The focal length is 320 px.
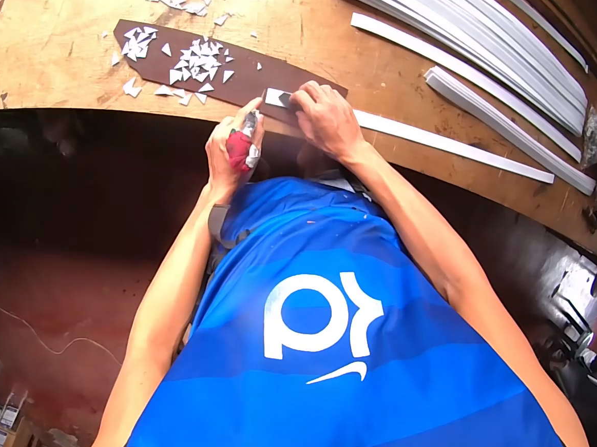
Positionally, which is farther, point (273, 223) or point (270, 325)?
point (273, 223)

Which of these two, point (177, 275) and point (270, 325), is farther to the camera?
point (177, 275)

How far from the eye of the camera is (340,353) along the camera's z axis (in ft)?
0.76

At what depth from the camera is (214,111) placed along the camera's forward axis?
0.50m

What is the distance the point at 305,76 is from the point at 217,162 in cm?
21.4

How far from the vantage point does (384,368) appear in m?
0.21

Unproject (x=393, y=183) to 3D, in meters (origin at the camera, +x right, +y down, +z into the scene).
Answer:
(0.128, -0.054, 0.409)

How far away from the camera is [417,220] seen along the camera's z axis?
378 millimetres

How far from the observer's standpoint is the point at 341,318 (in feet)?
0.84

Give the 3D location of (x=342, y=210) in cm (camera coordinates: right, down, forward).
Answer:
(5.4, -1.6, 38.6)

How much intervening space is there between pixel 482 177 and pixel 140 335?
2.308 feet

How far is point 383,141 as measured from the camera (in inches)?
21.85

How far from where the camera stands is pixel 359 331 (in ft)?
0.82

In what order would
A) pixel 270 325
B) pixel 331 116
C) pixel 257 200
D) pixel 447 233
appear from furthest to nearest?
pixel 257 200
pixel 331 116
pixel 447 233
pixel 270 325

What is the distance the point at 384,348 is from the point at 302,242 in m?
0.14

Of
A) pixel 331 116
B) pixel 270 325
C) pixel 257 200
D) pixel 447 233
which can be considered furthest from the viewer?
pixel 257 200

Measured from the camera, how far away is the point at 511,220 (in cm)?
165.1

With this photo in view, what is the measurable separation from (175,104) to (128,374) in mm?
420

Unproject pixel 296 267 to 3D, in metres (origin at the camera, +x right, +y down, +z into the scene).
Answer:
(-0.001, 0.041, 0.295)

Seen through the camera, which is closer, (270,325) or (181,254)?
(270,325)

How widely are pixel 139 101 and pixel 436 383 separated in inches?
22.02

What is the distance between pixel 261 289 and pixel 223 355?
0.246ft

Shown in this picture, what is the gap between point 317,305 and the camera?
266 mm
